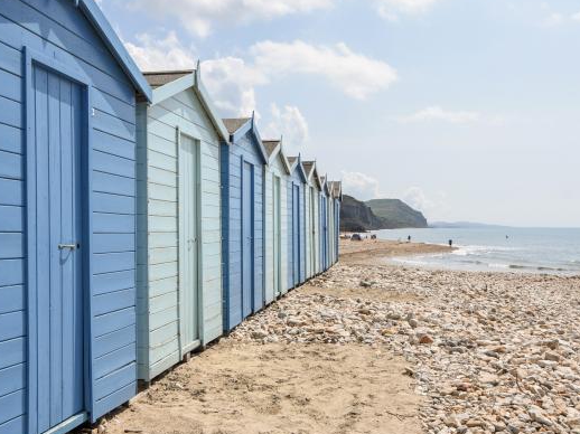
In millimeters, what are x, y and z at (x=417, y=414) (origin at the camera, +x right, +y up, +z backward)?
(1284, -1996, -5114)

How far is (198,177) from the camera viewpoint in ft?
24.1

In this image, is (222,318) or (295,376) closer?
(295,376)

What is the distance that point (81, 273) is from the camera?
14.8ft

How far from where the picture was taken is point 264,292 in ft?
36.4

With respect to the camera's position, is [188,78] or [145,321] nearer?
[145,321]

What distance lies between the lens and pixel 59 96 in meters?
4.32

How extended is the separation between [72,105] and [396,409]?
420cm

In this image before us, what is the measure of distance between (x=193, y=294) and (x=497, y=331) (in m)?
5.49

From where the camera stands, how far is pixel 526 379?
603cm

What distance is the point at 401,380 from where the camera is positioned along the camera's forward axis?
20.2ft

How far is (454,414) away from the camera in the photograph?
502cm

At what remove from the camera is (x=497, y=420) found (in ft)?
16.1

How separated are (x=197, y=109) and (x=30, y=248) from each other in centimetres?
391

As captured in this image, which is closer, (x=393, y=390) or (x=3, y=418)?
(x=3, y=418)

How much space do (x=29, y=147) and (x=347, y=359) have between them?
491 centimetres

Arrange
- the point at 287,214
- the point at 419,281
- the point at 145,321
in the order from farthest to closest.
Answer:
the point at 419,281, the point at 287,214, the point at 145,321

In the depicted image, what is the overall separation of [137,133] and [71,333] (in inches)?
91.8

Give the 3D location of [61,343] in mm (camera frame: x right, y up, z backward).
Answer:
(-1828, -1020, -4252)

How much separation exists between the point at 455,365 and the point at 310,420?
2584mm

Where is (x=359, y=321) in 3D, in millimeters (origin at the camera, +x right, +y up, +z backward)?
(1275, -1904, -9293)

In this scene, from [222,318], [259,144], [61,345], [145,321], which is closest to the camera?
[61,345]

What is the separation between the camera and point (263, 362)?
23.1 ft
